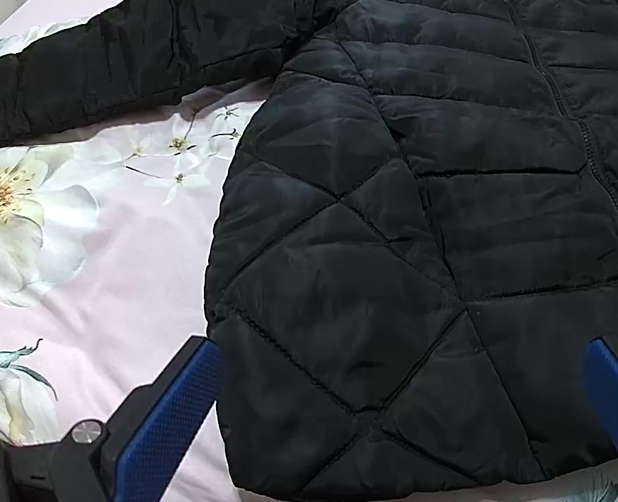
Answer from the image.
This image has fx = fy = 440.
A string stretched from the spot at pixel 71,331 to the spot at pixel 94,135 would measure 16.5 cm.
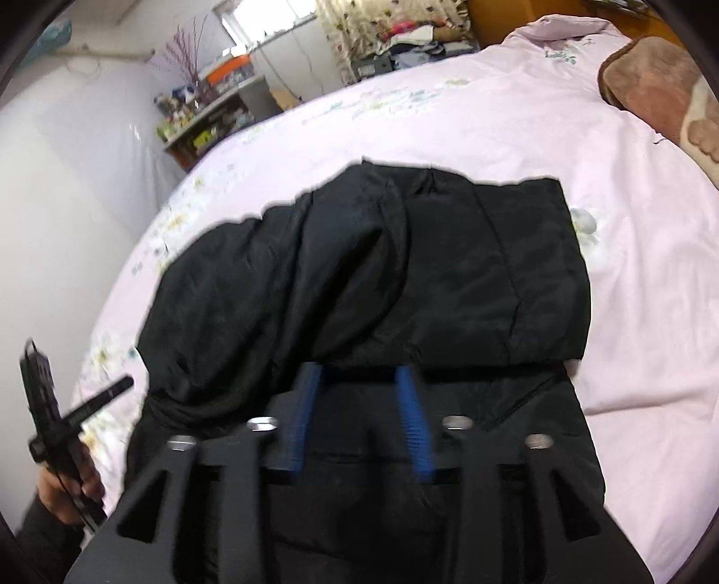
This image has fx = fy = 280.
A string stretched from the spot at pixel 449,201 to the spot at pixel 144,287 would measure 61.8 cm.
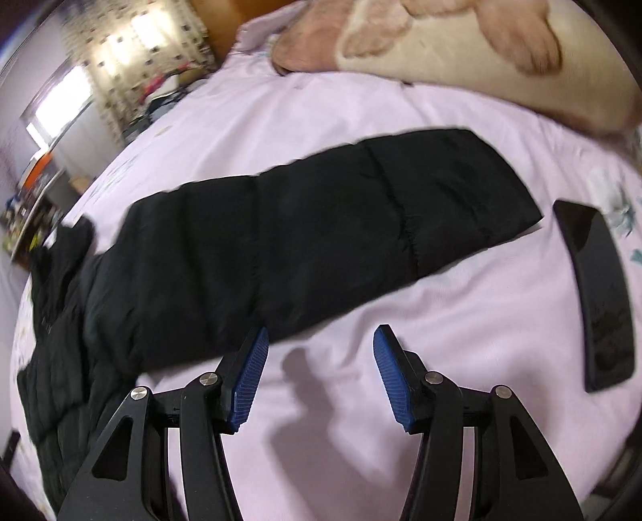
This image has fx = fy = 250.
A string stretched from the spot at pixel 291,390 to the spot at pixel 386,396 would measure 5.0 cm.
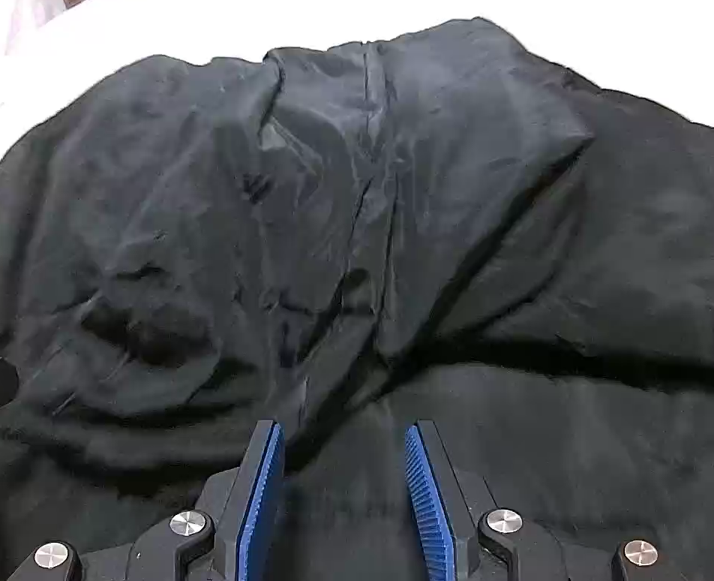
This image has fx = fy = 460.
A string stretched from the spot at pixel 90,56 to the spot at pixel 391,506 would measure 64.5 cm.
